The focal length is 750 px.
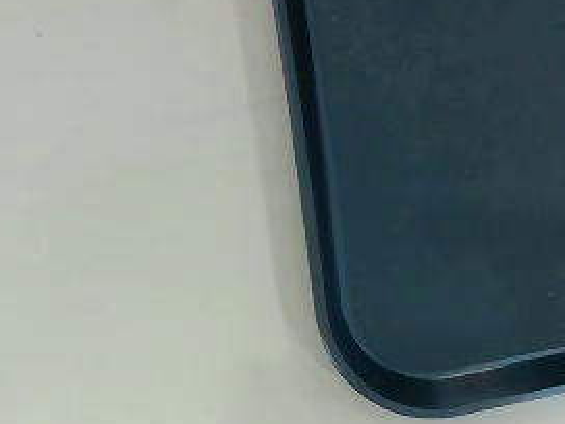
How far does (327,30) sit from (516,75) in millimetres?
87

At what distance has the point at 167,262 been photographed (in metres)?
0.304

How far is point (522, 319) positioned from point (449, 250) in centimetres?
5.1

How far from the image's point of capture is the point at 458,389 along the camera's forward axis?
32.6 cm

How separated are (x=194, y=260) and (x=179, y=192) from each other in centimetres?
2.9

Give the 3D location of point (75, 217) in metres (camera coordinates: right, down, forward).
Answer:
(-0.083, 0.001, 0.295)

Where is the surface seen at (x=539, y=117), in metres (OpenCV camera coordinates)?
(0.115, -0.045, 0.323)

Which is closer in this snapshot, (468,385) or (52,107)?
(52,107)

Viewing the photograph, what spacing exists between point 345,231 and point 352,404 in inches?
3.10

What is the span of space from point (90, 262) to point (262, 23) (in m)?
0.120

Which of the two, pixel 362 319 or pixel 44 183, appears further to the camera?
pixel 362 319

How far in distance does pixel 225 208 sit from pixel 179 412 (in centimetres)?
9.0

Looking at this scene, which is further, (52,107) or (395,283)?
(395,283)

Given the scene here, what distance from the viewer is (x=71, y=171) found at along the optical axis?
29.2cm

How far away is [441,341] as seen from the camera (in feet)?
1.075

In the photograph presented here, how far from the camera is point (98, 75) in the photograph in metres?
0.290

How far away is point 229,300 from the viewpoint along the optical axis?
311mm

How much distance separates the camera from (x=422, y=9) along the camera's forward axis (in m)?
0.307

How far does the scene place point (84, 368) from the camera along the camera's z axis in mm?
303

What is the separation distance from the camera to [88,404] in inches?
12.01

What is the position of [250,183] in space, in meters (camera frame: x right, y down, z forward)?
(-0.013, -0.012, 0.306)
